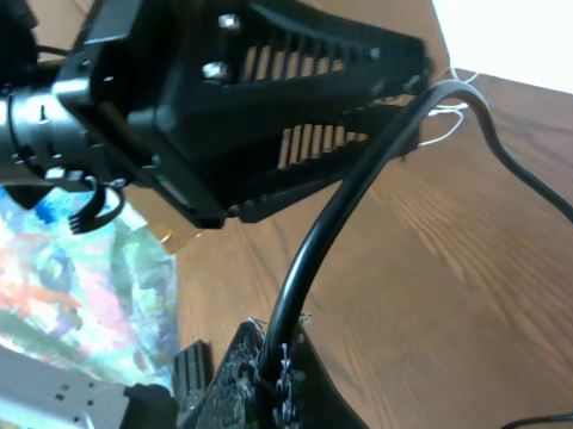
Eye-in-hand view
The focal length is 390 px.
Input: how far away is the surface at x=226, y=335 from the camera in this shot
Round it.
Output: 0.66 m
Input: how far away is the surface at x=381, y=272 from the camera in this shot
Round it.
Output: 0.59 m
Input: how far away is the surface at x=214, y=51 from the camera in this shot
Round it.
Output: 0.12 m
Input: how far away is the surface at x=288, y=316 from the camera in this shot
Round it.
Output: 0.08 m
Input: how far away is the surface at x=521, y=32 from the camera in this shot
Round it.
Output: 0.67 m
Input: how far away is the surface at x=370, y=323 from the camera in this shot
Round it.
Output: 0.53 m
